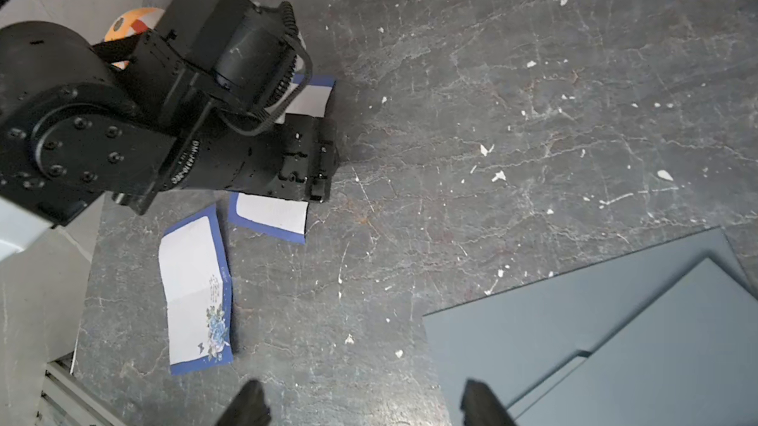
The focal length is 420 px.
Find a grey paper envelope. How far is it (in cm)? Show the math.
Location: (503, 339)
Edges: (439, 380), (698, 232)
Size in the image = √((698 - 439)² + (380 - 232)²) = 298 px
True size ≈ 21.3 cm
Distance from the camera = focal length · true size / size in the image = 420 · 21.3 / 298 = 30.0 cm
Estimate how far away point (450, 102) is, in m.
0.38
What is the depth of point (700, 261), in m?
0.27
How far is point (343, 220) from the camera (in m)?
0.42
